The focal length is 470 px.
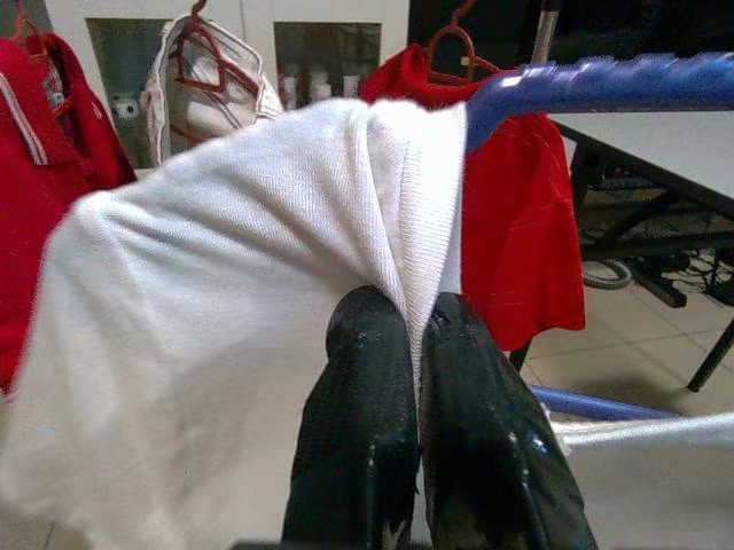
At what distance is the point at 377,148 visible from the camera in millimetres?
88

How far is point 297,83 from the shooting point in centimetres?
101.6

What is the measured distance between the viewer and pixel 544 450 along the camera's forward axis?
6.0 cm

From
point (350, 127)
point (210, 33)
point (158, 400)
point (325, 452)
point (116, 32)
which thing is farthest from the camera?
point (116, 32)

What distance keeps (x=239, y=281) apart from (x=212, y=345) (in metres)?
0.02

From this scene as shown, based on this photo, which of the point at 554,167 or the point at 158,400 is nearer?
the point at 158,400

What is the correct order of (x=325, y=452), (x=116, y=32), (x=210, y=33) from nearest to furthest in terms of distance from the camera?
(x=325, y=452), (x=210, y=33), (x=116, y=32)

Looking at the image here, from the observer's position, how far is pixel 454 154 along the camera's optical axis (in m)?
0.09

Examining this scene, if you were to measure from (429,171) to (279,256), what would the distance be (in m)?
0.04

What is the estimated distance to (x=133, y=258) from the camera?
0.11m

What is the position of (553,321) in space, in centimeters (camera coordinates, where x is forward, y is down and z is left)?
(57.0, 5.7, -22.4)

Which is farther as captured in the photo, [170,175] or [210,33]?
[210,33]

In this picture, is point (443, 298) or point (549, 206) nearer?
point (443, 298)

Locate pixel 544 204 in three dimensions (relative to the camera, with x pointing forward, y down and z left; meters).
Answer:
(0.505, -0.077, -0.189)

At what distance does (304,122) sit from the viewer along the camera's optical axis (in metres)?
0.10

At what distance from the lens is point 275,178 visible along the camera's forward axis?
0.10m

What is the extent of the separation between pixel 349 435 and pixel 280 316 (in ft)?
0.20

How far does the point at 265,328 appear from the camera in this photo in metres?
0.12

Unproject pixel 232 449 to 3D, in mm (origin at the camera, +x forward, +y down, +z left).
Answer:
(136, 51, 40)

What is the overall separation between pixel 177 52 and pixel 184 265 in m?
0.49

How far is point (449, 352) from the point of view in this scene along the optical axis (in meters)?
0.07

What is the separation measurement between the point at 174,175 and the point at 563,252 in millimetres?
491

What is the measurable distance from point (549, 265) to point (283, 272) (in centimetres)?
48.8
